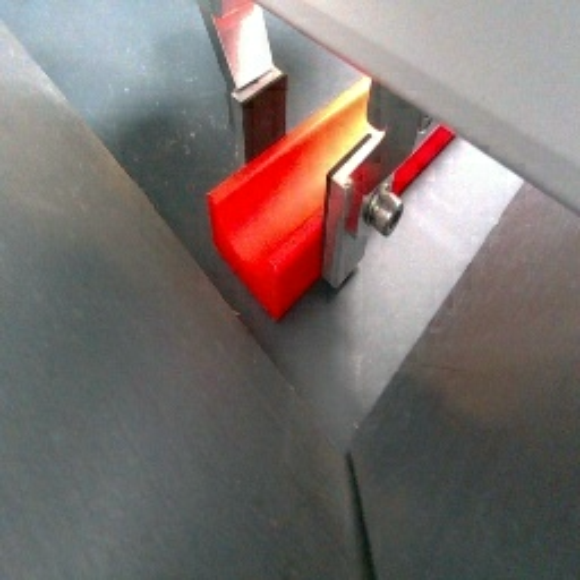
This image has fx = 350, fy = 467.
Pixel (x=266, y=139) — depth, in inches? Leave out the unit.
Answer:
6.1
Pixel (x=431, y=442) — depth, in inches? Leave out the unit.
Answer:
3.5
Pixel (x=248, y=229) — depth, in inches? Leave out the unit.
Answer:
5.5
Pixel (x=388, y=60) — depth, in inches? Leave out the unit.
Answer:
2.8
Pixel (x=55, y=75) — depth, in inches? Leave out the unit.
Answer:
7.7
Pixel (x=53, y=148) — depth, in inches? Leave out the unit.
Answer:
4.8
